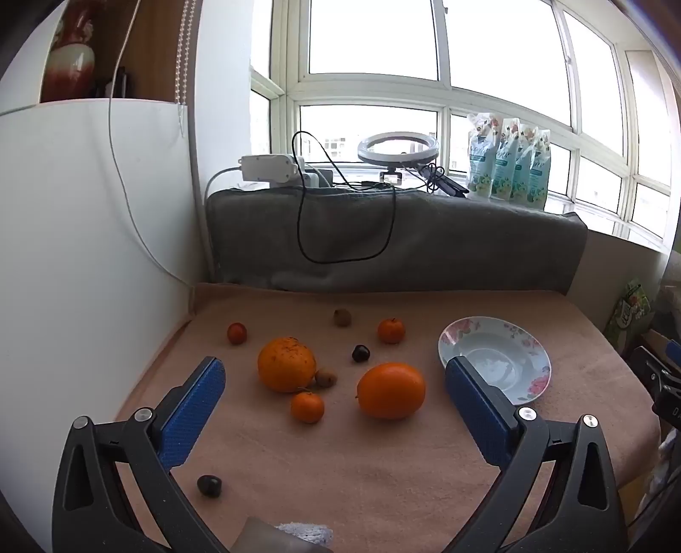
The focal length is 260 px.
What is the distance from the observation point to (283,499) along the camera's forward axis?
0.17m

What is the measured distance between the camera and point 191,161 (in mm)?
396

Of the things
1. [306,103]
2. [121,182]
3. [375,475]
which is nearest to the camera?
[375,475]

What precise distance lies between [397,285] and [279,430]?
31.2 cm

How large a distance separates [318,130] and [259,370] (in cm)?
110.9

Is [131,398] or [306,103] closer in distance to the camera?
[131,398]

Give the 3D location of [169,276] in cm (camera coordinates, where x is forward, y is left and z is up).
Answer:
(36.5, 28.1, 0.2)

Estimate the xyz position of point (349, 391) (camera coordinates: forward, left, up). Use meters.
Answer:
(0.303, -0.011, -0.142)

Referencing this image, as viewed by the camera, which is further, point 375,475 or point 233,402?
point 233,402

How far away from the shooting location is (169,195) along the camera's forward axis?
0.35m

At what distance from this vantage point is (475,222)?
1.360 ft

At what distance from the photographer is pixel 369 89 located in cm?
91.7

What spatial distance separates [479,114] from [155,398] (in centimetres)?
87.6

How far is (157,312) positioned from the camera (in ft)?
1.09

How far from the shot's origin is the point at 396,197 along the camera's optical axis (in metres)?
0.42

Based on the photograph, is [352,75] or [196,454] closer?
[196,454]

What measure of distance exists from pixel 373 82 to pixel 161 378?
1.23 metres

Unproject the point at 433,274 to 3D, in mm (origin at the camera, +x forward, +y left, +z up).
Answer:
(453, -167, 4)

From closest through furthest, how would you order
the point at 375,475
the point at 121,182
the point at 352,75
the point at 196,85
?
the point at 375,475, the point at 121,182, the point at 196,85, the point at 352,75

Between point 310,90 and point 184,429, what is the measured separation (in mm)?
1220

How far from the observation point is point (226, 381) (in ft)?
1.00

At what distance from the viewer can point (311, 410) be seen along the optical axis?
0.827 feet

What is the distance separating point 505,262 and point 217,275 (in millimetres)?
573
